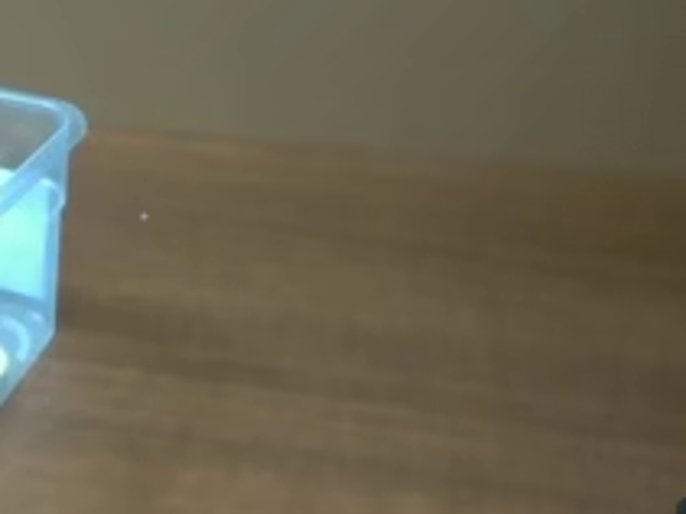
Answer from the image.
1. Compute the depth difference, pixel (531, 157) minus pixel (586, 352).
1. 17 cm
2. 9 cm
1
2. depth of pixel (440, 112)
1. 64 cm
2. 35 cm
1
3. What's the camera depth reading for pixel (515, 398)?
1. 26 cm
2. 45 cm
2
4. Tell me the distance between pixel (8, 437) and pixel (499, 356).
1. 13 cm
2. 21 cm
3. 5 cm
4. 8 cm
2
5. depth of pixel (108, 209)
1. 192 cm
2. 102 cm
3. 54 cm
3
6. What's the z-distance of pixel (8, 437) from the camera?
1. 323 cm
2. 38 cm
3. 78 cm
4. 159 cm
2
